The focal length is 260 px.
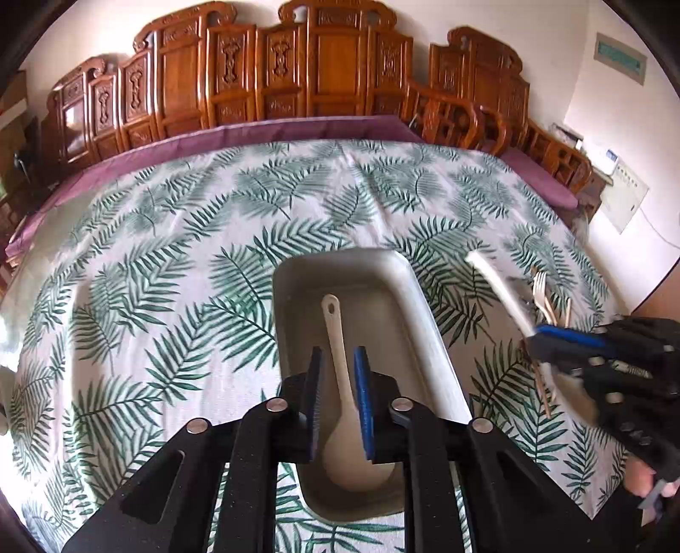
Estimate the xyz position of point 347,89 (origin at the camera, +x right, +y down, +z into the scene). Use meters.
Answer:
(0.032, -0.877, 0.906)

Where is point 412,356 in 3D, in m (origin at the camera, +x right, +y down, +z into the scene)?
(0.068, 0.062, 0.232)

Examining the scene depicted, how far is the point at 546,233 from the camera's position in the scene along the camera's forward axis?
15.58 inches

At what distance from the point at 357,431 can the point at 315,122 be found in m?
1.06

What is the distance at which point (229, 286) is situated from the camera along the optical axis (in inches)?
10.43

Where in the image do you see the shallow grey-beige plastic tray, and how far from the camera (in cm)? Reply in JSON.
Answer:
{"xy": [425, 323], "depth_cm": 20.6}

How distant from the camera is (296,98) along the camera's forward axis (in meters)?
0.90

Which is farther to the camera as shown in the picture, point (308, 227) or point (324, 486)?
point (308, 227)

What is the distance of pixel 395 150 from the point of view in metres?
0.51

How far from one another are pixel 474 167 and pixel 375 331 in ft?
1.73

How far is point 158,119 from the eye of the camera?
0.79 m

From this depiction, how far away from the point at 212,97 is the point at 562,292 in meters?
1.33

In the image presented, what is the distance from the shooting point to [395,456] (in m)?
0.07

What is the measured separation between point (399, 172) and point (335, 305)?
1.082 feet

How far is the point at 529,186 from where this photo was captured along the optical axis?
524mm

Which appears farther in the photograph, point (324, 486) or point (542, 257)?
point (542, 257)

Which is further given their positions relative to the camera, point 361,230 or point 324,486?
point 361,230

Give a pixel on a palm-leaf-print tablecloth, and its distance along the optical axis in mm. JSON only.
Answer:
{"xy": [169, 263], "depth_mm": 277}

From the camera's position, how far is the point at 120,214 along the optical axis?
0.34m
